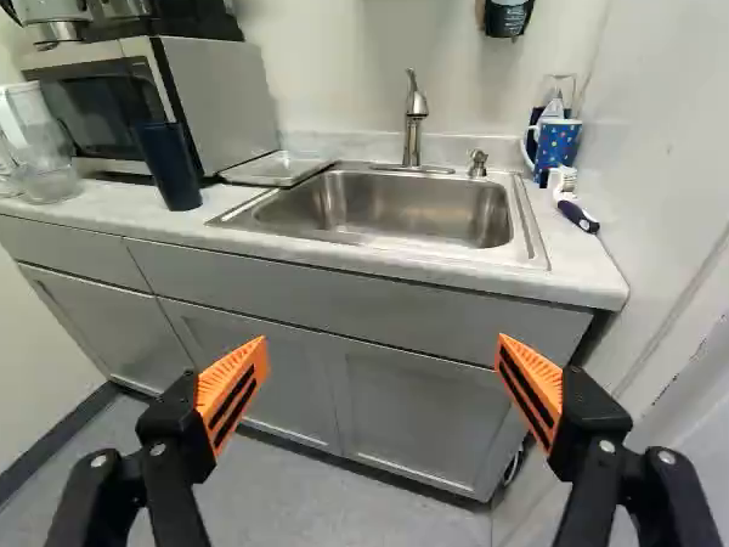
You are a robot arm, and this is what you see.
What is the Euclidean distance between the surface at column 253, row 382 and the steel sink seen at column 399, row 206? No need to be exact. Reply in plain English.
Answer: 31 in or so.
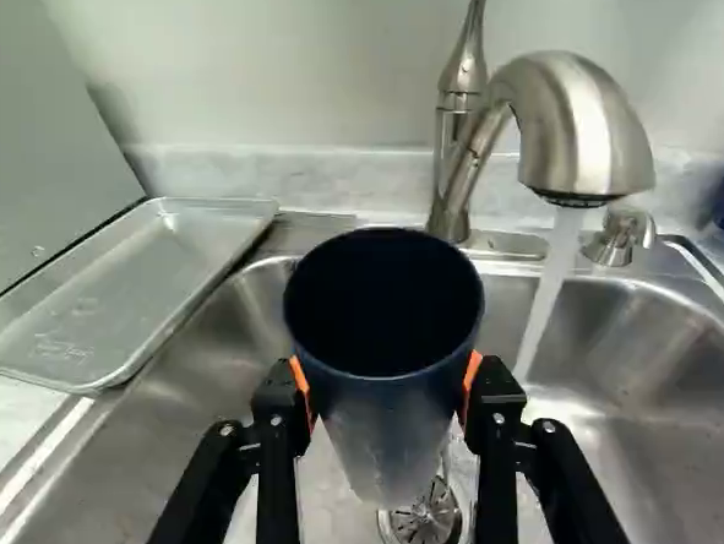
What is the Euclidean distance between the dark blue cup seen at column 384, row 408 and the surface at column 434, row 52? No need to be exact. Reply in plain English.
Answer: 16 in or so.
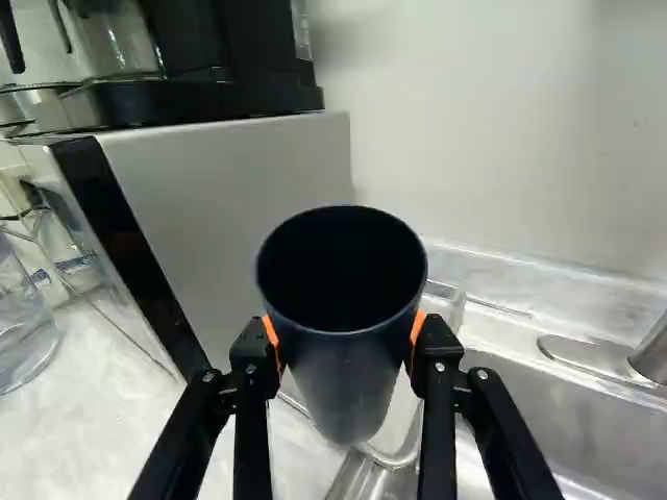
What is the Euclidean distance between the surface at column 380, row 448 and the surface at column 365, row 393? No need to be exact. Reply in plain English.
Answer: 8 in or so.
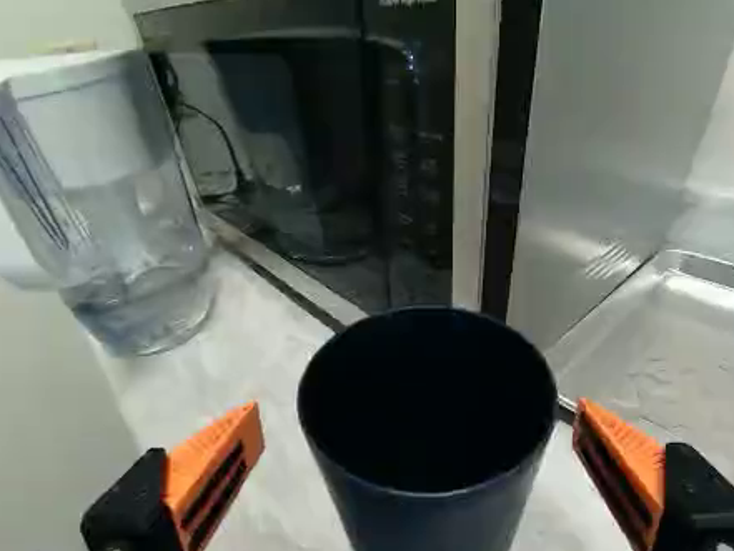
What is the Euclidean distance between the dark cup seen at column 436, row 533 and the surface at column 333, row 220? No need to be exact. Reply in plain English.
Answer: 10 in or so.
